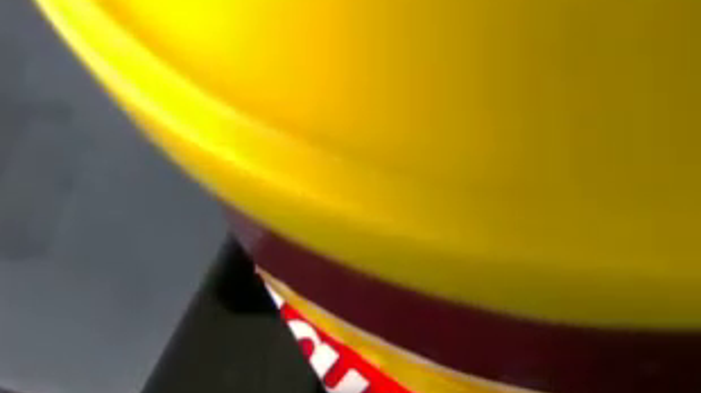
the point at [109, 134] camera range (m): 0.294
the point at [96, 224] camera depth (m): 0.276
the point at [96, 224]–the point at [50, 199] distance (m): 0.023
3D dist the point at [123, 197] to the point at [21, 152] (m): 0.050
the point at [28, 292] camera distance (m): 0.267
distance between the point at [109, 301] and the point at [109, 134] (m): 0.069
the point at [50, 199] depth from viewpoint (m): 0.284
